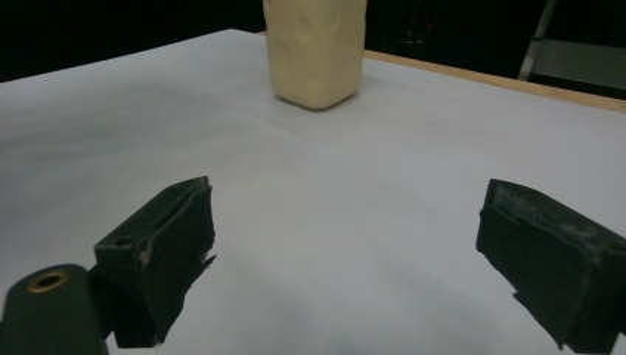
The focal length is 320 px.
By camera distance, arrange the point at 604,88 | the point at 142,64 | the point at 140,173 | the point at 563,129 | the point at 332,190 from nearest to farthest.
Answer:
the point at 332,190 → the point at 140,173 → the point at 563,129 → the point at 142,64 → the point at 604,88

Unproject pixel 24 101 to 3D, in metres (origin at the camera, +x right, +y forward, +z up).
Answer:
(-0.350, 0.387, 0.092)

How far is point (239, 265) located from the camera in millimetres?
185

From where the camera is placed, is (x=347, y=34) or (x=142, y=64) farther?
(x=142, y=64)

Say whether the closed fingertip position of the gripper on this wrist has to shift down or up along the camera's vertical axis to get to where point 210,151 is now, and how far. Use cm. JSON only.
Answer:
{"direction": "up", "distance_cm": 2.9}

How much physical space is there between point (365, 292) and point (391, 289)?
0.047 feet

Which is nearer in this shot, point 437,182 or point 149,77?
point 437,182

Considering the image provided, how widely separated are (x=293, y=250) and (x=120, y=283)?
13.6 cm

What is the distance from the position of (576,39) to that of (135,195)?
68.06 inches

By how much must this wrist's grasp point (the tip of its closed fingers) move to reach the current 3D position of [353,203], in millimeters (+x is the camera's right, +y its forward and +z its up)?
(20, 112, -12)

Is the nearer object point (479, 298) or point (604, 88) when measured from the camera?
point (479, 298)

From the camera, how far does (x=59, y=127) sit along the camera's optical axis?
33.0 cm

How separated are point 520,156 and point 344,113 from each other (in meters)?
0.16

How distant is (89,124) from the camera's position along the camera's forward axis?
33.2cm

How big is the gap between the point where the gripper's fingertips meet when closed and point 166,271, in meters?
0.06

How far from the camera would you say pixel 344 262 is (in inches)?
7.28

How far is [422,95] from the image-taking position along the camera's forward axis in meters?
0.37

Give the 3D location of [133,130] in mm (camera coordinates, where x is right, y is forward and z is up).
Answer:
(-179, 320, 46)

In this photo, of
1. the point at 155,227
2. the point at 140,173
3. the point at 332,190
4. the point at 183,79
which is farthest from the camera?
the point at 183,79

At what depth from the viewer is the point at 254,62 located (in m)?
0.48

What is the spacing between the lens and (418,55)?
180.0 cm

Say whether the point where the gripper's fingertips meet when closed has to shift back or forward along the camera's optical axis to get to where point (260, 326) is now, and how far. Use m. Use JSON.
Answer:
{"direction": "forward", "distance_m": 0.044}

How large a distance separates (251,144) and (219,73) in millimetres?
205

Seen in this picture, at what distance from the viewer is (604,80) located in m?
1.28

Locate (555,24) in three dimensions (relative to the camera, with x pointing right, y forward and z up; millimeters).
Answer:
(1039, 1360, 651)

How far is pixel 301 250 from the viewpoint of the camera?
192 millimetres

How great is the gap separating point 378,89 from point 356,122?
3.49 inches
